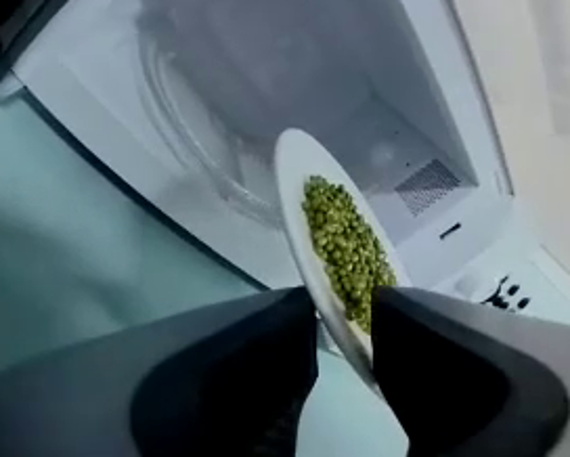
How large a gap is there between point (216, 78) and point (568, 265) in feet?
16.241

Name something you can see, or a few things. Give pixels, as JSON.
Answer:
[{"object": "plate", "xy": [307, 208]}]

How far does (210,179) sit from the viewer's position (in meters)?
0.248

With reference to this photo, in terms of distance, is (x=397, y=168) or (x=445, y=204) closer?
(x=445, y=204)

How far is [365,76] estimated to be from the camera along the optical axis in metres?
0.421

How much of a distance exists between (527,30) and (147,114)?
4714 millimetres

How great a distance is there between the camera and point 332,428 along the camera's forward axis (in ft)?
0.945

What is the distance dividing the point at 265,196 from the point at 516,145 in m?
5.758

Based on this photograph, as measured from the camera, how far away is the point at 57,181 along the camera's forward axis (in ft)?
0.590

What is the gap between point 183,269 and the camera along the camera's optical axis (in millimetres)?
246

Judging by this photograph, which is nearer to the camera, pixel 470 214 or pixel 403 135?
pixel 470 214

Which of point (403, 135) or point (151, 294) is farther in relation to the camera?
point (403, 135)

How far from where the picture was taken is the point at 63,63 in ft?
0.510

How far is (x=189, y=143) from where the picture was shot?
23.9cm

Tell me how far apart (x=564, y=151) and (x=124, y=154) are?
5724 mm

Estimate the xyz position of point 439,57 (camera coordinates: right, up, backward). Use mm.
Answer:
(100, 109, -169)

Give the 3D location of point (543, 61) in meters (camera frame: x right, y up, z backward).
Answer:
(3.424, 2.038, -2.918)

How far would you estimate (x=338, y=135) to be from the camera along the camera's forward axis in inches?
17.43
